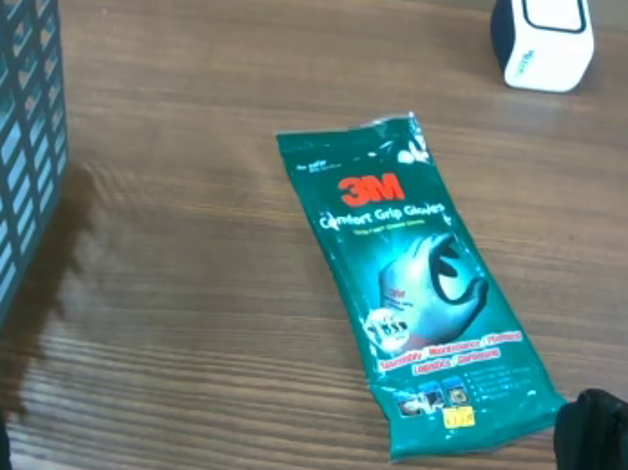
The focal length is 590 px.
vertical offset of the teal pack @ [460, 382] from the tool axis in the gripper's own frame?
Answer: Shift 203 millimetres down.
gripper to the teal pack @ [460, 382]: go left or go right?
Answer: Right, no doubt.
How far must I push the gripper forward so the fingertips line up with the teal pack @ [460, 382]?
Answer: Approximately 232 millimetres.
